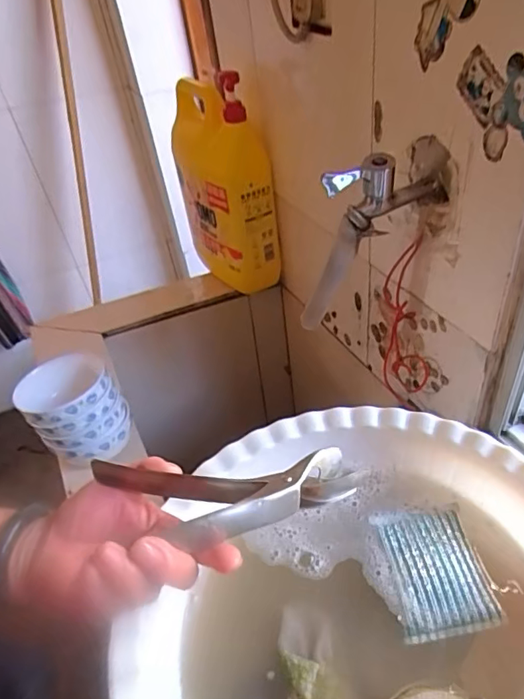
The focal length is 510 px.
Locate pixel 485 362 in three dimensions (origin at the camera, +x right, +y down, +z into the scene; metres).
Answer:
(0.241, 0.015, 0.523)

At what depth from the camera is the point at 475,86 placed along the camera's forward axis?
0.439 meters

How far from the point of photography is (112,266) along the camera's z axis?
188.7 cm

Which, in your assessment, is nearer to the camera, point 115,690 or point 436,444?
point 115,690

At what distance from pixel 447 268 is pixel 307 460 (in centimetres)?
31.3

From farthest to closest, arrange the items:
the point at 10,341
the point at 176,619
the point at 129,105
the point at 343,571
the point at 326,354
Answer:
the point at 10,341
the point at 129,105
the point at 326,354
the point at 343,571
the point at 176,619

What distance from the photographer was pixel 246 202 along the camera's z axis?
2.759 feet

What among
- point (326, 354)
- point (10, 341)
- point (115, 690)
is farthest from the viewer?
point (10, 341)

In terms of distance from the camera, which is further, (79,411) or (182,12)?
(182,12)

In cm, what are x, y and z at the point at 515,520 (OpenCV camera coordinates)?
(23.5, 15.8, 42.9)

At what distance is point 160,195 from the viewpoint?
1.661 metres

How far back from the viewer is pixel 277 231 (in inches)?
36.04

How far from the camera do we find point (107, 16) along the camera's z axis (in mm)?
1366

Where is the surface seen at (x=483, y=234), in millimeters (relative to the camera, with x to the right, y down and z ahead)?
(210, -106, 475)

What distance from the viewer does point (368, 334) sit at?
0.750 metres

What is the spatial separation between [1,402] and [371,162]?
1.689 meters

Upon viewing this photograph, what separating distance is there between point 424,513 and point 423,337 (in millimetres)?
233

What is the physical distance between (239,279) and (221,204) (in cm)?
13.5

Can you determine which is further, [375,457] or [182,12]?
[182,12]

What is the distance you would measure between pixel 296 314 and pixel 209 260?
0.194m

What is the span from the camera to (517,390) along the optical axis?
1.781 ft

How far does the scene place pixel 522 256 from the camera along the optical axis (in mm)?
448

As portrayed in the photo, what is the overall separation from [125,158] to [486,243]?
1.398 m
